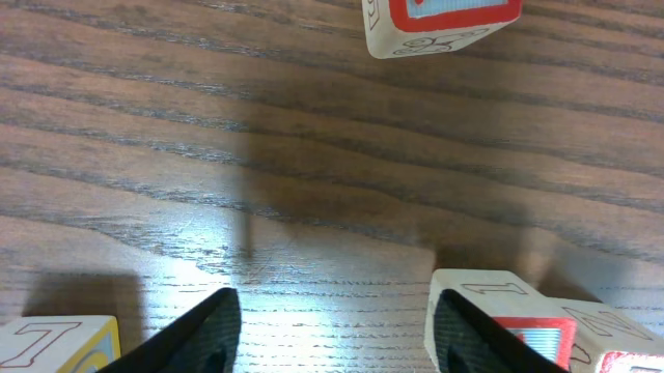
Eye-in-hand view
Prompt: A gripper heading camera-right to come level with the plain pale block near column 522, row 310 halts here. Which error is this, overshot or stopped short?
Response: stopped short

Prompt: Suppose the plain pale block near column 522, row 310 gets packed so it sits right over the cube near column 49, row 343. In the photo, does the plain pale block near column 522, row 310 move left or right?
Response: left

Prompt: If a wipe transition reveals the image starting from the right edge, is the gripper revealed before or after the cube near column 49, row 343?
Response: before

